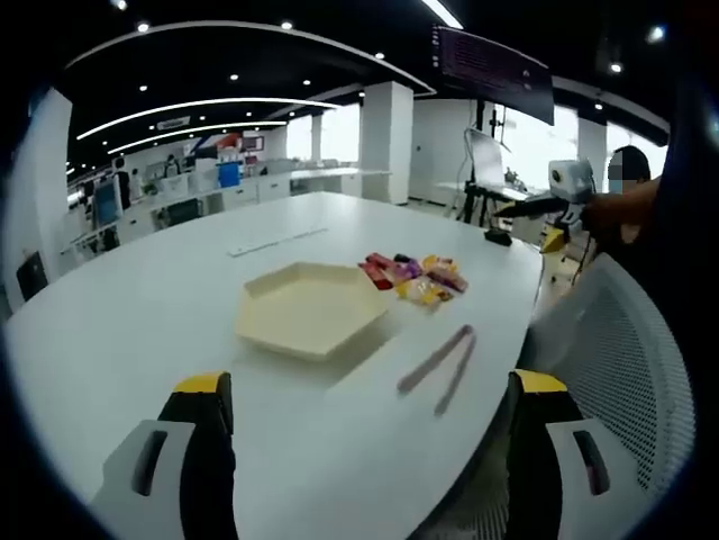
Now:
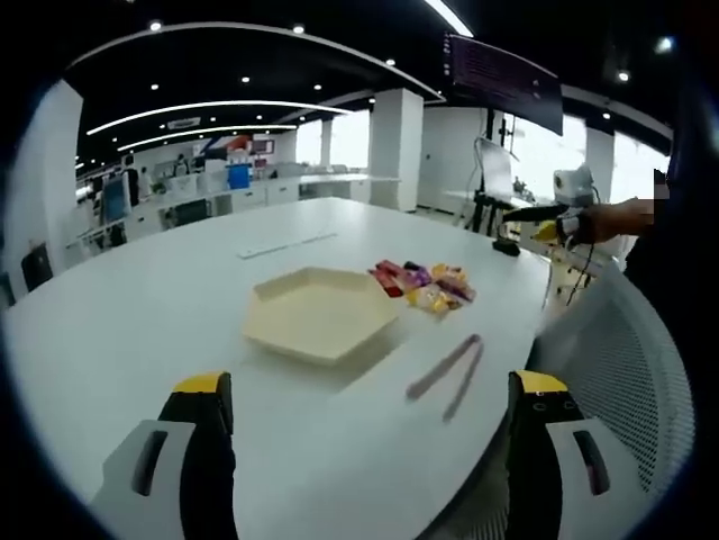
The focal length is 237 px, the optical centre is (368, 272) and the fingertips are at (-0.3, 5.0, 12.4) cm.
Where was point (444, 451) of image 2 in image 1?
[437, 445]
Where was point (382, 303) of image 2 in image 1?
[371, 296]
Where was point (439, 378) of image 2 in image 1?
[431, 370]
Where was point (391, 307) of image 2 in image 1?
[381, 300]
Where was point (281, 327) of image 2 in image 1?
[272, 324]
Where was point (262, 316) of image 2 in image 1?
[253, 313]
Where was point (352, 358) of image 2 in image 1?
[342, 353]
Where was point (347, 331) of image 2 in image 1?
[338, 325]
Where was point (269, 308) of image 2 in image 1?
[260, 305]
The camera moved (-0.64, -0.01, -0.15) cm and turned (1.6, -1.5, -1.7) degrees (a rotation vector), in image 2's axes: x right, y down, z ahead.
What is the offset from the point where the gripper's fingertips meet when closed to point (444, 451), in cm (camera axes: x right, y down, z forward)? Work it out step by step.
Match in image 1: (437, 445)
Lens distortion: too large to triangulate
Estimated depth ≈ 16.0 cm
Right of the camera ≈ 6.8 cm
Down from the camera ≈ 16.1 cm
Offset = (right, down, depth) - fingertips = (6.8, 16.1, 16.0) - (-0.3, 5.0, 12.4) = (7.1, 11.1, 3.6) cm
Would closing now pinch that exact spot? no
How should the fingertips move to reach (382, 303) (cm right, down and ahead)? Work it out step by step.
Match in image 1: (371, 296)
Lens distortion: small
With the camera's turn undone = (371, 296) rotated by (-1.6, 1.5, 1.7) degrees = (376, 303)
Parallax in x = 376 - 382 = -6 px, too small to triangulate
Estimated depth ≈ 34.9 cm
Right of the camera = (x - centre x) · depth / focal length = (382 - 368) · 34.9 / 237 = 2.1 cm
Down from the camera = (y - centre y) · depth / focal length = (303 - 272) · 34.9 / 237 = 4.6 cm
Offset = (right, down, depth) - fingertips = (2.1, 4.6, 34.9) - (-0.3, 5.0, 12.4) = (2.4, -0.4, 22.5) cm
Would closing now pinch that exact spot? no
